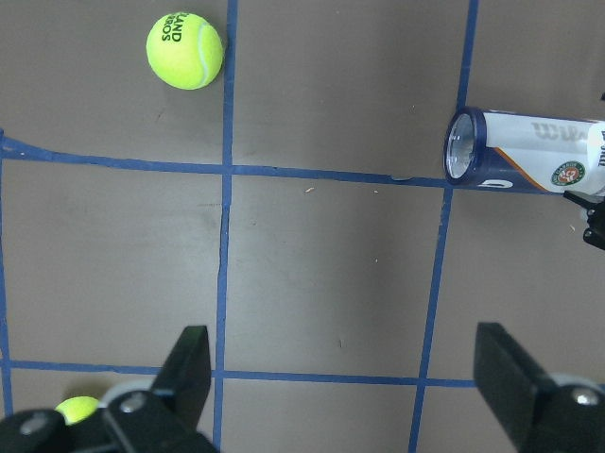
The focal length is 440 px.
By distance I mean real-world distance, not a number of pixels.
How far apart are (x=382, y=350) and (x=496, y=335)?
0.404 m

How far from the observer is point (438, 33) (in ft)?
1.465

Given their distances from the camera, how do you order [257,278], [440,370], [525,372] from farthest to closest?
[440,370]
[257,278]
[525,372]

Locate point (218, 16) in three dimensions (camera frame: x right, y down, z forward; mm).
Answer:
(-90, -205, 432)

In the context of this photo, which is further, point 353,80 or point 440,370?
point 440,370

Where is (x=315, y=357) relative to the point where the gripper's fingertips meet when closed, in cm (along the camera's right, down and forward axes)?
(-0.6, 11.6, 35.6)

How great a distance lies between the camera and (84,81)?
43.8cm

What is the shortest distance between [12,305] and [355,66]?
0.450 meters

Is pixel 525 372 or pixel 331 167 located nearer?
pixel 525 372

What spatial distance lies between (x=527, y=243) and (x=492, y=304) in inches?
3.16

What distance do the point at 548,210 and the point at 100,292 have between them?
504 millimetres

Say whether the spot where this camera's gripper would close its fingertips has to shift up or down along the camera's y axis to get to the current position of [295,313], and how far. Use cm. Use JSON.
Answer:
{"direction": "down", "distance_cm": 6.2}

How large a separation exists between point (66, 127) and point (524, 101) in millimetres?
474

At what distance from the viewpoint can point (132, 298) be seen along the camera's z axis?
48.8 cm

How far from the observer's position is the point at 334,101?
45.5cm

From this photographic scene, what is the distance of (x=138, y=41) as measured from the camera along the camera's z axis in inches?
17.05

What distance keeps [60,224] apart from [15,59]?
6.58 inches

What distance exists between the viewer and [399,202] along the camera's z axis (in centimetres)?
48.1

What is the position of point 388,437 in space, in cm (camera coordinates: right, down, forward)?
(9.7, 26.2, 54.2)

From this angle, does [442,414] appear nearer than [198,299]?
No

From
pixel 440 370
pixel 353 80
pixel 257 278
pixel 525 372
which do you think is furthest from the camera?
pixel 440 370

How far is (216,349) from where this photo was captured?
506mm

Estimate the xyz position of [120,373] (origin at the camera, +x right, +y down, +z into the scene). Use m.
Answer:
(-0.218, 0.170, 0.506)

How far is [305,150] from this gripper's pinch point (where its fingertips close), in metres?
0.327

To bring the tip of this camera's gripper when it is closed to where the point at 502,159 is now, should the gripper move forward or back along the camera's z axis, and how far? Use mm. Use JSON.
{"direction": "forward", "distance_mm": 241}

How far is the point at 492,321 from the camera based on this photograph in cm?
51.8

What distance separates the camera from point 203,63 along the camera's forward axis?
0.392 m
